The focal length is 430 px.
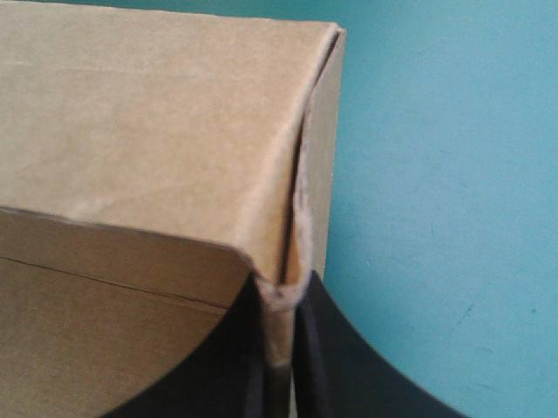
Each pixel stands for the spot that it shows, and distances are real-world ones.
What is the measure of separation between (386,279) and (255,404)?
0.785 feet

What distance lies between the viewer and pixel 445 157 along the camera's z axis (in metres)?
0.30

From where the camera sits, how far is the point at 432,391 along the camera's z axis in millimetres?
267

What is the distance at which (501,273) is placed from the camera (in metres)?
0.28

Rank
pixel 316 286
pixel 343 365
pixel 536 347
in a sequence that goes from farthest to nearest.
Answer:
pixel 536 347 > pixel 316 286 > pixel 343 365

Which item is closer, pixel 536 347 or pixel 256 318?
pixel 256 318

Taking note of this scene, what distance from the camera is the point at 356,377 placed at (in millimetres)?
71

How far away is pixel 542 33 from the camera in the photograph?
0.30 metres

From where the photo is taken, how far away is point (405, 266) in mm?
287

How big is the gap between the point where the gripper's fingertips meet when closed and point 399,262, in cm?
18.5

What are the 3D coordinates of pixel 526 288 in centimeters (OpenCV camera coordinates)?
(15.5, 6.2, 27.1)

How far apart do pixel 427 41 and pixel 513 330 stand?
205 millimetres

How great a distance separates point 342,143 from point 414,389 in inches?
10.09

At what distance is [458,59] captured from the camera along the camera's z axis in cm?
31.0

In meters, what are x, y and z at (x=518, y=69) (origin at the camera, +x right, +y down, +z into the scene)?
(0.166, -0.083, 0.300)

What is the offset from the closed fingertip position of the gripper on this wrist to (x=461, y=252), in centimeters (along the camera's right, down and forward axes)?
(11.8, 1.0, 16.0)

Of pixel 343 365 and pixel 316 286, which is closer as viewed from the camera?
pixel 343 365

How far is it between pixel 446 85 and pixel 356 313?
0.562ft

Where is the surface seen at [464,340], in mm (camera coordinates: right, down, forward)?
(116, 94, 271)

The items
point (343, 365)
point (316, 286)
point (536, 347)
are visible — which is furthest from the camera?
point (536, 347)

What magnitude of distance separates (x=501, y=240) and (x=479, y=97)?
0.10 m

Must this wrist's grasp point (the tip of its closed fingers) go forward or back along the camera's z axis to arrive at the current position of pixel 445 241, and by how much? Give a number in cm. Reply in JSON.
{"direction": "forward", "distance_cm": 16.3}

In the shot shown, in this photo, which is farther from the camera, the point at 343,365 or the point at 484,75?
the point at 484,75

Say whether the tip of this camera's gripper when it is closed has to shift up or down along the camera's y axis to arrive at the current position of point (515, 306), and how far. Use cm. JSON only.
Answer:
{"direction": "down", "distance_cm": 4.1}

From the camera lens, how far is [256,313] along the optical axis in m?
0.09

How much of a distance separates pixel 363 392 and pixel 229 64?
0.09m

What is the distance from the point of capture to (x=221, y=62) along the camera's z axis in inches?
4.81
